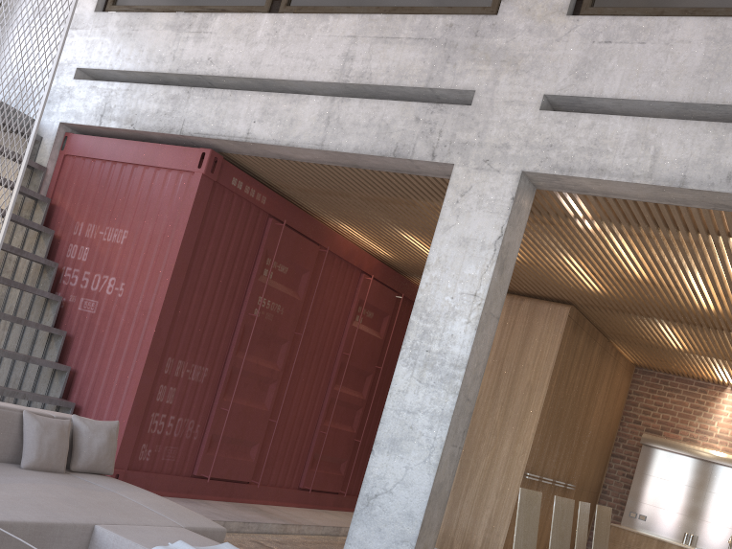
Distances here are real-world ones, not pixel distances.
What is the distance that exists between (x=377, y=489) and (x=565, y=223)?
2.65 meters

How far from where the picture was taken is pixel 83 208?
26.8 feet

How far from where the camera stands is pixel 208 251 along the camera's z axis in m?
7.75

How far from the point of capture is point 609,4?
6.08 meters

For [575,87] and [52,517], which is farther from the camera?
[575,87]

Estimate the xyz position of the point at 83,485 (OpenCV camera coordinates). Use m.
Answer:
(-1.68, 1.25, 4.91)

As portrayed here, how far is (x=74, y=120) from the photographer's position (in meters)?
8.38

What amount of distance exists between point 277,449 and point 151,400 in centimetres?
208

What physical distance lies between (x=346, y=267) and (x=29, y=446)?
519cm

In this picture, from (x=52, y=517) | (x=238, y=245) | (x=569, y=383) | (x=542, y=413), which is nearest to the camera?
(x=52, y=517)

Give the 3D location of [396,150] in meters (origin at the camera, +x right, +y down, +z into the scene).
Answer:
(0.23, -0.91, 6.47)

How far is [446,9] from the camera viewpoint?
22.0ft

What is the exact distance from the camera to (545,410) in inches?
374

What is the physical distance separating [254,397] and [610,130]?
15.0 feet

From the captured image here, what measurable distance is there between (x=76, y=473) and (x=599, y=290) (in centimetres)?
564

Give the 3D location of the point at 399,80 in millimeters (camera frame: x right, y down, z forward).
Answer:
(254, -1453, 6639)

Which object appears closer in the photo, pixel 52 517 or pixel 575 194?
pixel 52 517

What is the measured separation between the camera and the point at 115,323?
7.56 m

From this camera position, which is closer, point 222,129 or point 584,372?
point 222,129

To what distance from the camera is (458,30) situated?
21.3ft

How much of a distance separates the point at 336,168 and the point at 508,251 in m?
1.91

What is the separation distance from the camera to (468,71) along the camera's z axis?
20.9 ft

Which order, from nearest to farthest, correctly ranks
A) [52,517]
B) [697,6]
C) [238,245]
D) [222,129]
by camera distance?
[52,517] < [697,6] < [222,129] < [238,245]
